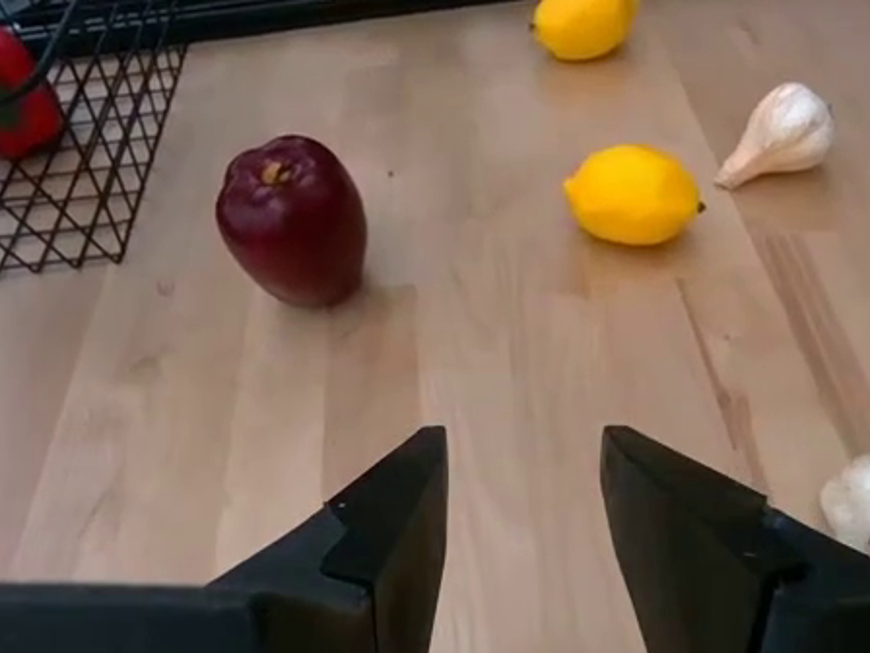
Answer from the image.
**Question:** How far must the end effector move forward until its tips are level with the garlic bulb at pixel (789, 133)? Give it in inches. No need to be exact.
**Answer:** Around 11 in forward.

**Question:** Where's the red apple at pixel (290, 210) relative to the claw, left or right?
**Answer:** From what I can see, left.

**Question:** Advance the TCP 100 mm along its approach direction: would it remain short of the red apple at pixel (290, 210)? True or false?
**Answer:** true

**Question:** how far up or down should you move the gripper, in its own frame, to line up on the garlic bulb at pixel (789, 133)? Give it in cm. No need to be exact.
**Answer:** You'd move 5 cm up.

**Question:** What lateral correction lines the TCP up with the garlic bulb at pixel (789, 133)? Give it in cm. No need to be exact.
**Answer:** Just about 16 cm to the right.

